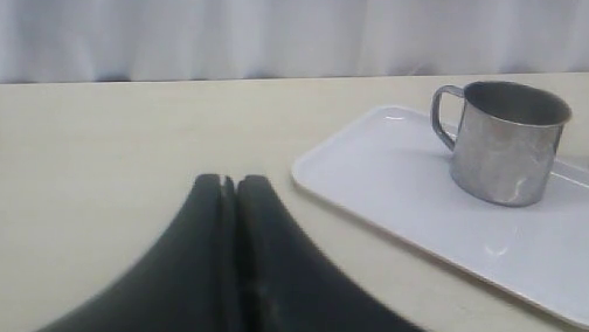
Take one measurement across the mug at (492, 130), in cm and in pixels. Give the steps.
True span ≈ 10.7 cm
Endpoints: (472, 194), (509, 82)
Apparent span = sqrt((509 - 472)^2 + (194 - 82)^2) = 118 px
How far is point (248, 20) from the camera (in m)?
0.69
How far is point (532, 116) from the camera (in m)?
0.50
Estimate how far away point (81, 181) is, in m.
0.53
